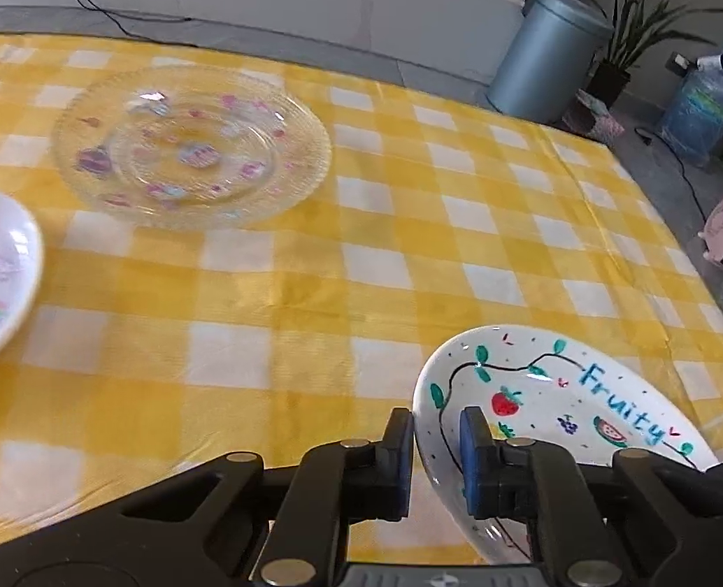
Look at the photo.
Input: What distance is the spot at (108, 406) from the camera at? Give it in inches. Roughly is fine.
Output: Its depth is about 6 inches.
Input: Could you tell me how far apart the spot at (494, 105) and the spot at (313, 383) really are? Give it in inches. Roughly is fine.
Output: About 57 inches.
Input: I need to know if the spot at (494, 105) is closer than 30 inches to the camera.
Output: No.
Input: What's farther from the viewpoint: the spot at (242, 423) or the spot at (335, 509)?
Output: The spot at (242, 423) lies farther out.
